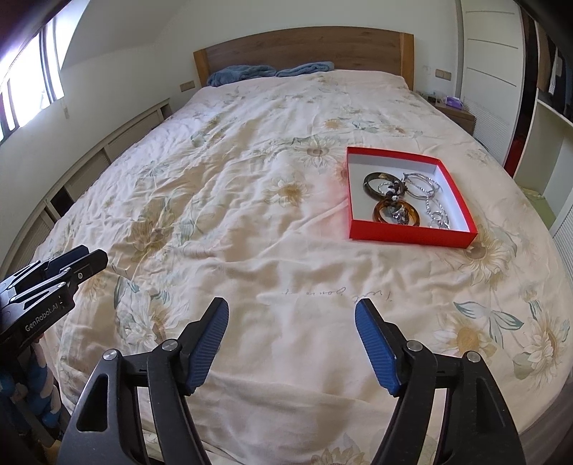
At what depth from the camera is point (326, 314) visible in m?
0.23

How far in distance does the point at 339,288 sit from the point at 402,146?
40.9 centimetres

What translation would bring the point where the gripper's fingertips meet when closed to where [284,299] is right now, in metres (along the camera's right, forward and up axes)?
(-0.010, 0.123, -0.028)

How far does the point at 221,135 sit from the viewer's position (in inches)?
25.14

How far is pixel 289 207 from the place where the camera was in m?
0.36

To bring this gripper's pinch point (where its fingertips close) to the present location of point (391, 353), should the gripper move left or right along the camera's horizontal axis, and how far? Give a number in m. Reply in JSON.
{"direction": "right", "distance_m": 0.037}

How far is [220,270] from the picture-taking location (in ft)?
0.93

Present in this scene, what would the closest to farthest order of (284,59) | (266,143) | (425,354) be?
(425,354) → (266,143) → (284,59)

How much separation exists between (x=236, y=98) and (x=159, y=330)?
131.1cm

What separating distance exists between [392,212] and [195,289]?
305 millimetres

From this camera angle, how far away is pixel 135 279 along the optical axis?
0.29 metres

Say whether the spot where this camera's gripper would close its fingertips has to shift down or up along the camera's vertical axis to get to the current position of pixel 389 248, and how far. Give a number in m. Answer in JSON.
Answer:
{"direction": "up", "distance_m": 0.030}

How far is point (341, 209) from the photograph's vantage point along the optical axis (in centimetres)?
34.5

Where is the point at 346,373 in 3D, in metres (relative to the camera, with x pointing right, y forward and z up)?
(0.052, 0.181, -0.124)

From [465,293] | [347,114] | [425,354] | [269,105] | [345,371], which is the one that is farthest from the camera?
[269,105]

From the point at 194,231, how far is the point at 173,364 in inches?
12.64

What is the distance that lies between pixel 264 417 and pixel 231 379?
51 millimetres

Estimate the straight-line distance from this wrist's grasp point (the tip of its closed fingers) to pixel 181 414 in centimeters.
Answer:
9.4

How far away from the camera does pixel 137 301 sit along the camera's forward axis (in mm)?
256

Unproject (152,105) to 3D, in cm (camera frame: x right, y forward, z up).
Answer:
(-133.9, 148.1, 132.2)

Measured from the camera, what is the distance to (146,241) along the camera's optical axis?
0.35 meters

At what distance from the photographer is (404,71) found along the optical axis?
1207 millimetres

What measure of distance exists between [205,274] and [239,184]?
0.23m

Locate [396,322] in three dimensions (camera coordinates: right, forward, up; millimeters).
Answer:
(108, 201, -81)

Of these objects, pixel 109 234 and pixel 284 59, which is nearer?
pixel 109 234

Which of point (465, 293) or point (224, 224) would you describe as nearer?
point (465, 293)
